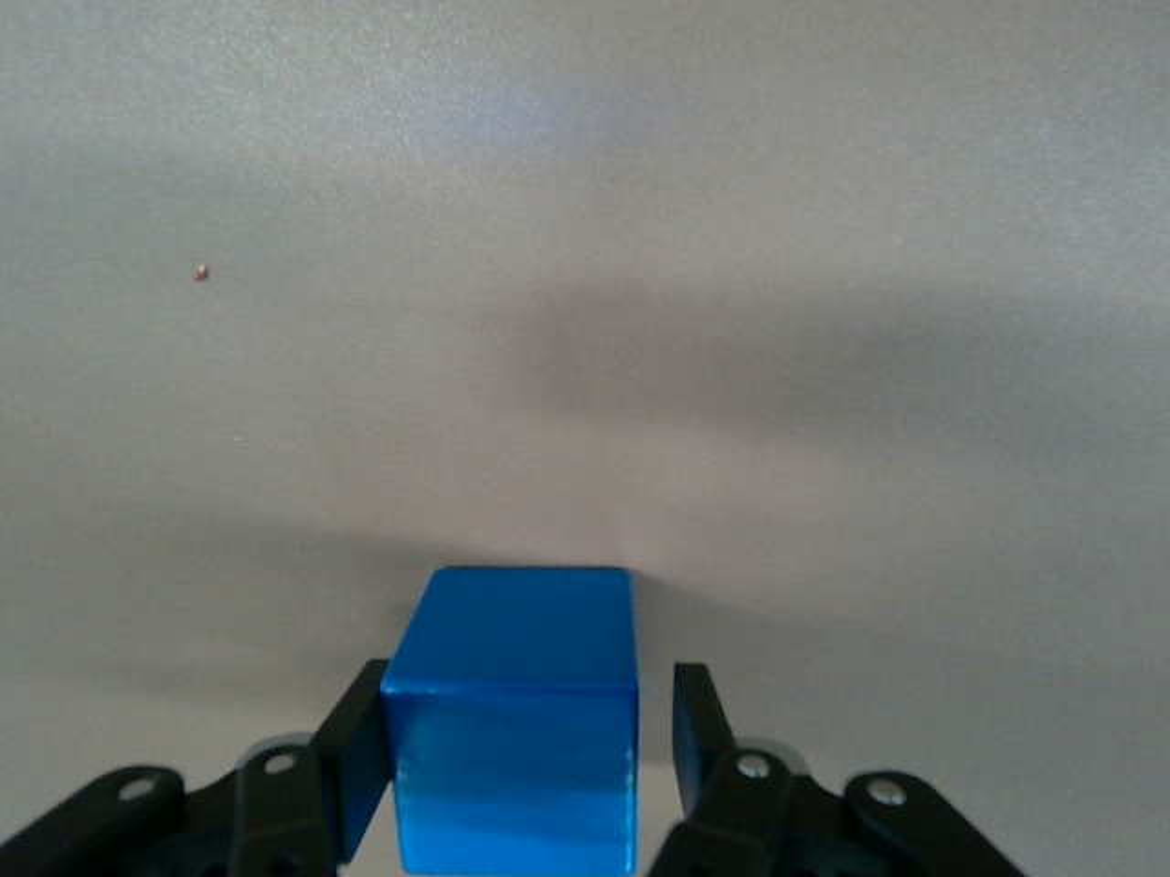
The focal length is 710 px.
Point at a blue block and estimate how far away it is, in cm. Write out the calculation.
Location: (509, 684)
Edges: (388, 722), (637, 722)
Apparent size = 637 - 388 = 249 px
True size ~ 4.9 cm
Distance from the camera = focal length * true size / apparent size = 710 * 4.9 / 249 = 14.0 cm
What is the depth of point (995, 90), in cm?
14.3
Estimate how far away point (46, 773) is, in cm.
21.1
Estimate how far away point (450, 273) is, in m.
0.160
